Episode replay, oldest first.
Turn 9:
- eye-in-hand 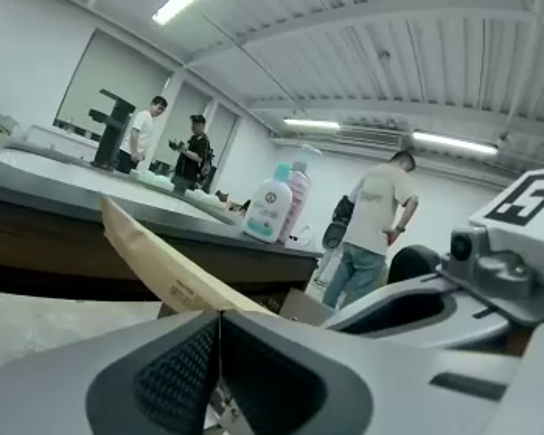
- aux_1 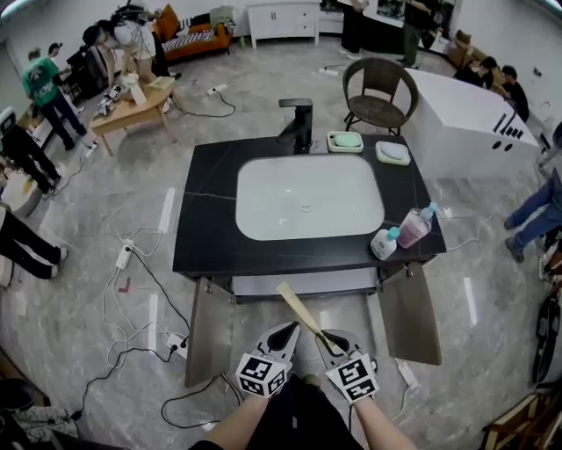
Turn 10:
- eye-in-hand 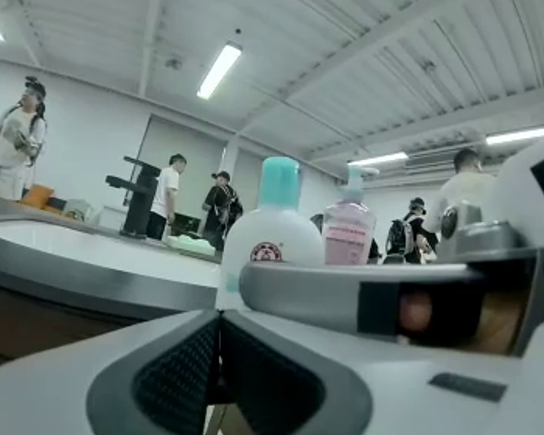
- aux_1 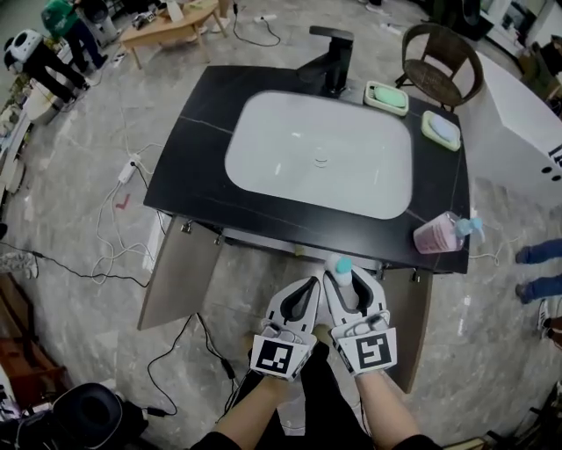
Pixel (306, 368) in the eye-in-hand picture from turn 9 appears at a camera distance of 0.06 m.
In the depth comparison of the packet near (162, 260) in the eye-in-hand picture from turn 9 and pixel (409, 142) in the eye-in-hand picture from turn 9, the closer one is the packet near (162, 260) in the eye-in-hand picture from turn 9.
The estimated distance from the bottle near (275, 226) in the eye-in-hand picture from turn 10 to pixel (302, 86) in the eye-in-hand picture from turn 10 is 3.02 m.
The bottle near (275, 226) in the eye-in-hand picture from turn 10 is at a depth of 0.15 m.
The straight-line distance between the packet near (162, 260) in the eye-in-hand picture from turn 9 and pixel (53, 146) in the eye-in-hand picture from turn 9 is 3.47 m.
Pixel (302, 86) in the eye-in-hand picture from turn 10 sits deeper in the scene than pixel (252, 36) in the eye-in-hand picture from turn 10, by 0.59 m.
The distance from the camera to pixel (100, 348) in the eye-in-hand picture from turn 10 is 0.06 m.
